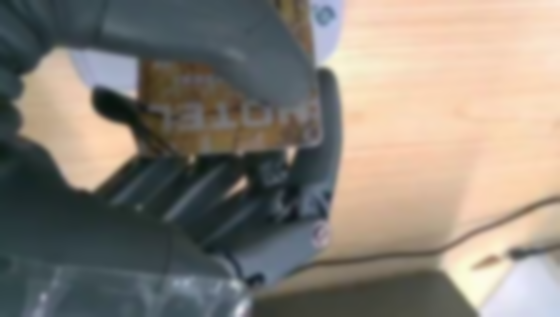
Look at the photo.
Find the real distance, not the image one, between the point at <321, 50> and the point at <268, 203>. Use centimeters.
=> 11
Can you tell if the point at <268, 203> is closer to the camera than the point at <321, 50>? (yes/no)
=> Yes.
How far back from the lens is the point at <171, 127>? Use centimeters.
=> 12
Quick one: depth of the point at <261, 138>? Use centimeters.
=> 12
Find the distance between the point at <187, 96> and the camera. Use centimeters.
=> 12
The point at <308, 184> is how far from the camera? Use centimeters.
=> 13
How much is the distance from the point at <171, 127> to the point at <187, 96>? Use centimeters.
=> 1
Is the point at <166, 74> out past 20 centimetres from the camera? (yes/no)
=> No.
